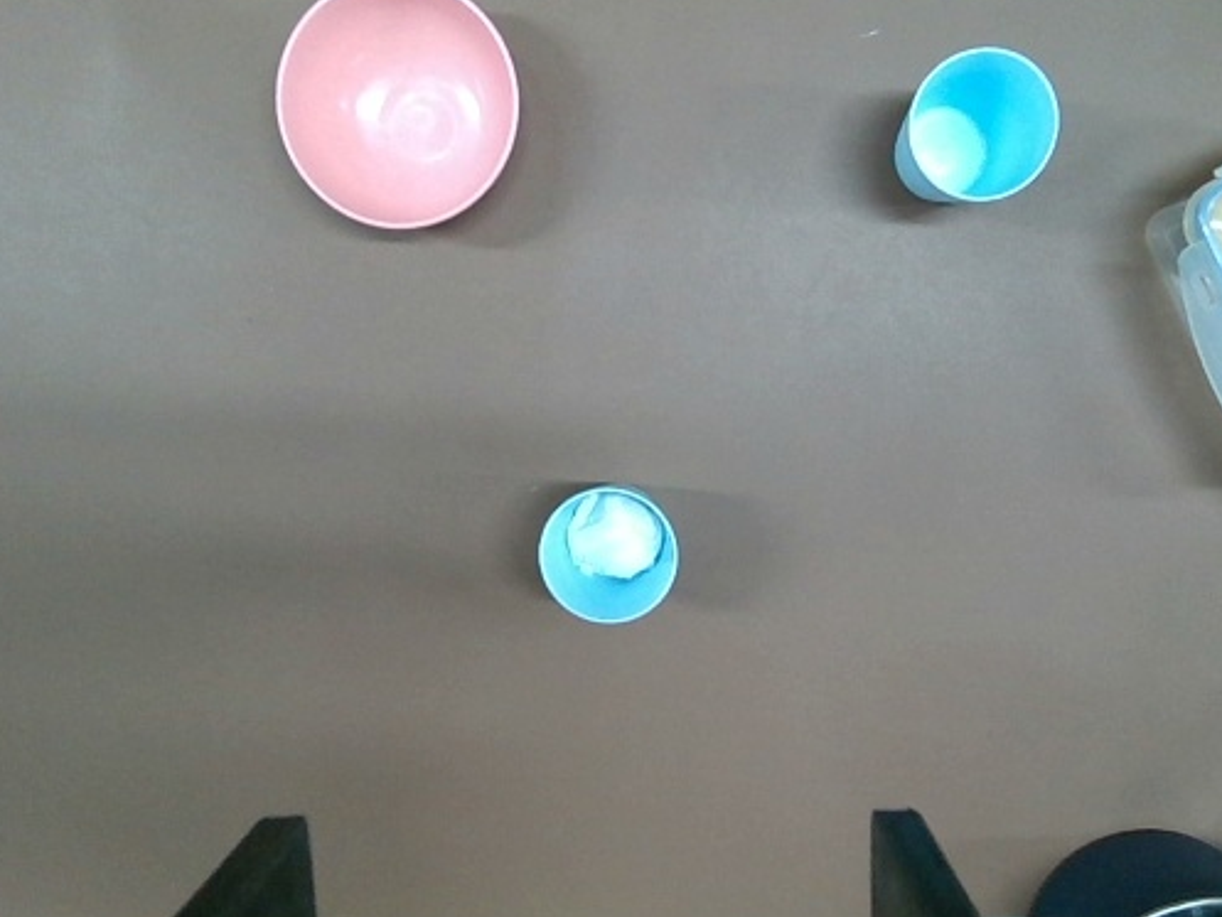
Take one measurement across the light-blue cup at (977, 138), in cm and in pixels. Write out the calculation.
True size: about 8.3 cm
Edges: (977, 47), (977, 200)
Size in the image = 200 - 47 = 153 px
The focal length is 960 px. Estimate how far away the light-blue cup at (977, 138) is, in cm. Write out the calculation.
Distance from the camera = focal length * true size / size in the image = 960 * 8.3 / 153 = 52.1 cm
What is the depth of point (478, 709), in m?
0.626
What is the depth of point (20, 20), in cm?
56.2
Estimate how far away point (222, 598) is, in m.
0.618
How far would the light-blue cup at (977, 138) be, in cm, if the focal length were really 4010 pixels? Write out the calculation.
Distance from the camera = focal length * true size / size in the image = 4010 * 8.3 / 153 = 217.5 cm
